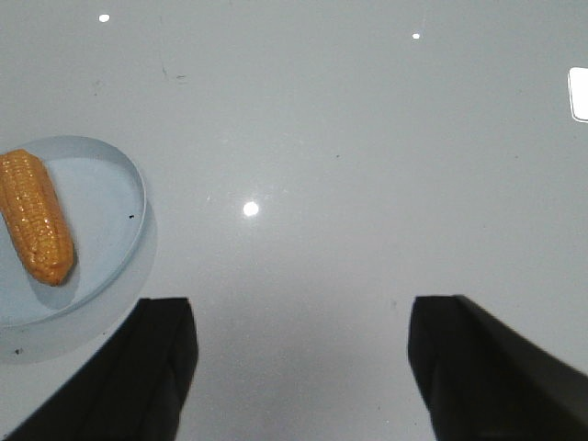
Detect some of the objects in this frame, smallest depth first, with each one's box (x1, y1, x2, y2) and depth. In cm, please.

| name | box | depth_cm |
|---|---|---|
| orange corn cob | [0, 149, 74, 286] | 35.6 |
| light blue plate | [0, 136, 146, 328] | 41.6 |
| white object | [569, 67, 588, 122] | 47.1 |

